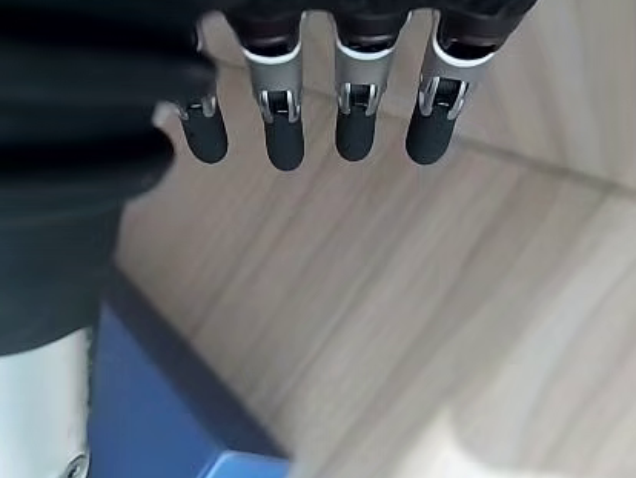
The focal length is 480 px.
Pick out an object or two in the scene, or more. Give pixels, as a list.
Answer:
- pale wooden shelf (533, 378)

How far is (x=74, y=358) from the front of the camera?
0.06m

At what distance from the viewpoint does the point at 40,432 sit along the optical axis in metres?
0.06

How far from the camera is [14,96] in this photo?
0.04m

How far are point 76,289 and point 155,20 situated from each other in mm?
31

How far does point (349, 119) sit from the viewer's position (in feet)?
0.56

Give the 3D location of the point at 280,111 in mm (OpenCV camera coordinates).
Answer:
(-13, -44, 169)

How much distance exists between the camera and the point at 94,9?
0.143 ft

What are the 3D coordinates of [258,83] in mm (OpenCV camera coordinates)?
(-19, -50, 156)

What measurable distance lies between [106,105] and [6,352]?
0.101 feet

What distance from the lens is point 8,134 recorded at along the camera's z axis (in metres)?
0.04

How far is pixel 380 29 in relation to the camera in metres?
0.12

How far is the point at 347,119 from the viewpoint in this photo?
0.17 metres
